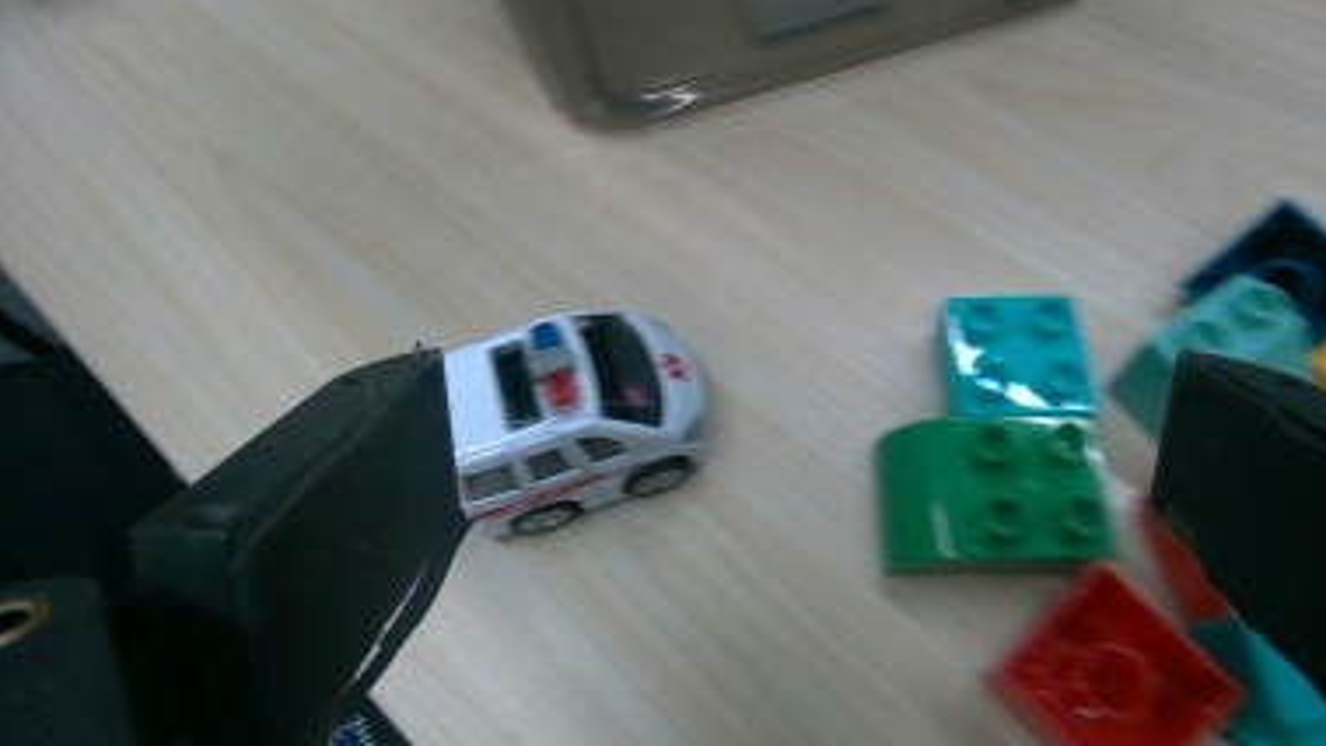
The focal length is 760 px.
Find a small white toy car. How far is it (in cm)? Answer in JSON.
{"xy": [575, 390], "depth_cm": 16.3}
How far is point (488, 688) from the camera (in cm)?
16.9
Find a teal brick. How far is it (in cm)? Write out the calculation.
Location: (1019, 373)
Edges: (942, 357), (1086, 357)
Size in pixels = 1086 - 942 = 144 px
Physical size ≈ 3.3 cm
Distance from the camera = focal length · physical size / size in pixels = 760 · 3.3 / 144 = 17.4 cm
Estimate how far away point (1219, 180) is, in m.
0.223
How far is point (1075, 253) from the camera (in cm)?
21.4
